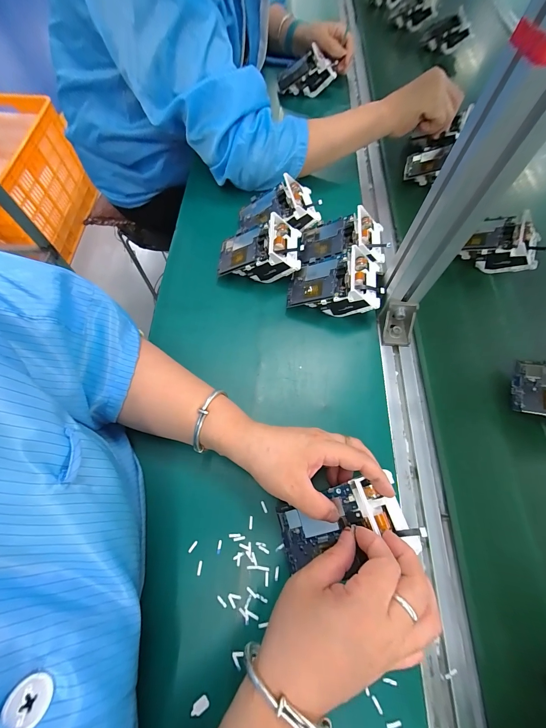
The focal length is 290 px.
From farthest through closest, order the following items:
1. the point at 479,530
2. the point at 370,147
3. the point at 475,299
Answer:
the point at 370,147, the point at 475,299, the point at 479,530

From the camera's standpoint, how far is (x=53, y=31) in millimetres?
494

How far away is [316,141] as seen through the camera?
44.7cm

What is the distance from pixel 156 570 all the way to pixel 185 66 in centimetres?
62.2

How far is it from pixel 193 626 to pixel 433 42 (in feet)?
3.693

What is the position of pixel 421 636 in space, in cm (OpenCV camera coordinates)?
(9.5, 17.4, 18.3)

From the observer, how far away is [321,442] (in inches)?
9.83

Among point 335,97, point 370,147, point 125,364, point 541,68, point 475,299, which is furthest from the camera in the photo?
point 335,97

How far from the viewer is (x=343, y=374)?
39.3 cm

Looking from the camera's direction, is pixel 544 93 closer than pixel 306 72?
Yes

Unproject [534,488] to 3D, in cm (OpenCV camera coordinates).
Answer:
(29.0, 13.8, 31.8)

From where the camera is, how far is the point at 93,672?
15.4 cm

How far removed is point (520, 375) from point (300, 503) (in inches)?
12.09

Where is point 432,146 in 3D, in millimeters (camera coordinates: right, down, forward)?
(277, -378, 498)

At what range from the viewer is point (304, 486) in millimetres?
234

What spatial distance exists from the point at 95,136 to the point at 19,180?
0.844 metres

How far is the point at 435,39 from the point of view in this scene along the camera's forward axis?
643 mm

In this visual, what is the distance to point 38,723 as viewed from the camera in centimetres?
13.5

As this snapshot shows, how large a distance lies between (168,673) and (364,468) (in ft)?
0.806

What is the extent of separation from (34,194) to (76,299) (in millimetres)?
1368

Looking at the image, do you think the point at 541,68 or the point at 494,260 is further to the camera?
the point at 494,260

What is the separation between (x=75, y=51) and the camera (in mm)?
478
